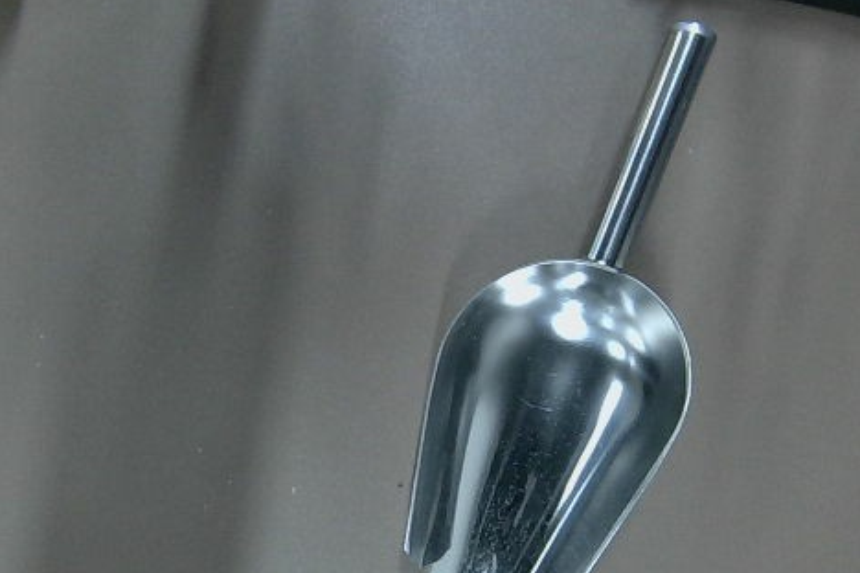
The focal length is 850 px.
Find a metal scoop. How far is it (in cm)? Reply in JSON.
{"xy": [561, 375], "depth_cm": 34.2}
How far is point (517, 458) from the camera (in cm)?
34.5
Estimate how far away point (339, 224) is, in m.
0.366
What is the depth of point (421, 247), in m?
0.367
